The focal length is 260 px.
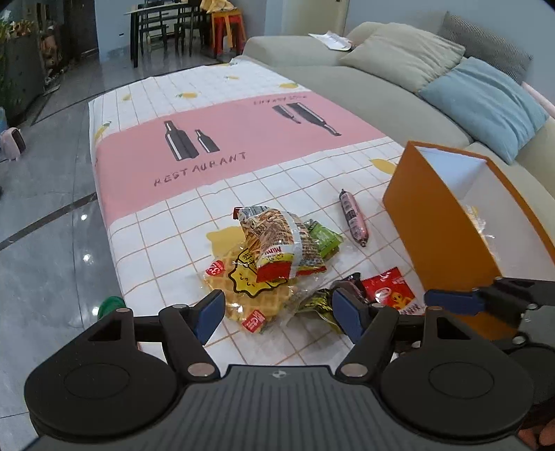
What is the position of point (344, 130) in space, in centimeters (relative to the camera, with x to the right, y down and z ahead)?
(15.1, -21.6, 54.8)

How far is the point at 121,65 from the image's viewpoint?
2.448 m

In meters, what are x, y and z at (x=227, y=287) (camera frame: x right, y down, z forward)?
(-0.049, 0.060, 0.246)

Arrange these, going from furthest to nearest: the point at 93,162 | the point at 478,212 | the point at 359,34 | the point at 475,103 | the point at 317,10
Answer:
the point at 317,10
the point at 359,34
the point at 475,103
the point at 93,162
the point at 478,212

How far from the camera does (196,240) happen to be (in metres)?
0.313

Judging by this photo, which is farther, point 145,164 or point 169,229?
point 145,164

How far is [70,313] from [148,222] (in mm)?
586

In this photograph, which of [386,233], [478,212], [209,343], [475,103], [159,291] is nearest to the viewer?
[209,343]

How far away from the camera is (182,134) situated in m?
0.476

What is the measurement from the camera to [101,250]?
2.417ft

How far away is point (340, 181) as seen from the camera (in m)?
0.417

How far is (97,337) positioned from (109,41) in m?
4.922

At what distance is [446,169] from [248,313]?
376 mm

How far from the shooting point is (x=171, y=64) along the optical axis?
2317 millimetres

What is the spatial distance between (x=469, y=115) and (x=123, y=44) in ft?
15.510

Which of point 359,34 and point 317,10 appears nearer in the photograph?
point 359,34

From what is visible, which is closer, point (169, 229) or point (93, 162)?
point (169, 229)

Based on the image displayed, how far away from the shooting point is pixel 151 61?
2.491 meters

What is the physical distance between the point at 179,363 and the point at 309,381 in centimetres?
3.5

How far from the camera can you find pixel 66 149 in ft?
3.718

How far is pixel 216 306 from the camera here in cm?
12.3

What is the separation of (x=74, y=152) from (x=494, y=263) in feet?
5.628

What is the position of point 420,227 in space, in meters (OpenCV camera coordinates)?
(0.186, 0.002, 0.302)
